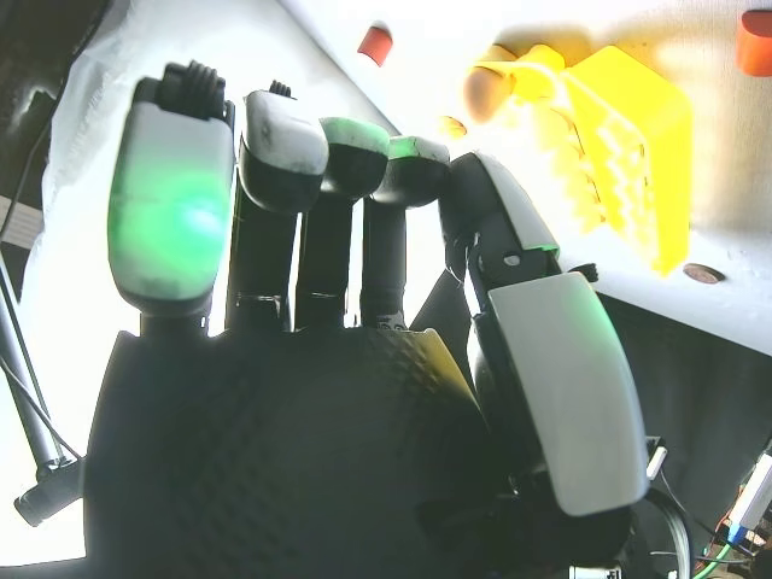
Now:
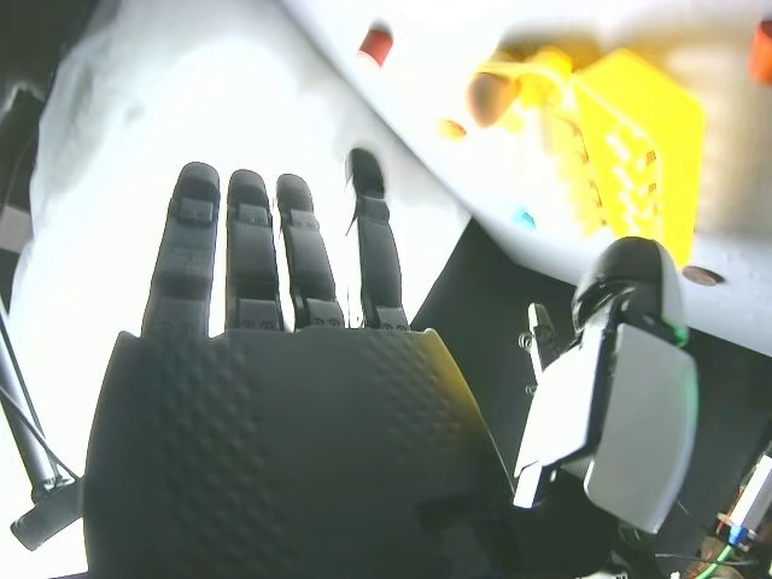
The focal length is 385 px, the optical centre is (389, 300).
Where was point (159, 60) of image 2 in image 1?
[167, 59]
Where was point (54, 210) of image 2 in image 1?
[63, 202]
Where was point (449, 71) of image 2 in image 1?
[447, 69]
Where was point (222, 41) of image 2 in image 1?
[228, 41]
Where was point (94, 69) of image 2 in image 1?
[104, 68]
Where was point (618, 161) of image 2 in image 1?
[611, 155]
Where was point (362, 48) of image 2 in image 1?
[361, 49]
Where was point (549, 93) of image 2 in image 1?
[542, 88]
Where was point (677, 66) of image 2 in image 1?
[666, 61]
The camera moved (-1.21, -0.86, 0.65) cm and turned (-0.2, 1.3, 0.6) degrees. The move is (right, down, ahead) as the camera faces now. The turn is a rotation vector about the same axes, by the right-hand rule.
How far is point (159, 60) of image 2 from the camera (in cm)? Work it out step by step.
Match in image 1: (167, 59)
Lens distortion: too large to triangulate
Depth by eye: about 41.2 cm
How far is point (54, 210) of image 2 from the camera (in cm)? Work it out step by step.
Match in image 1: (63, 202)
Lens distortion: too large to triangulate
Depth by eye: about 39.1 cm
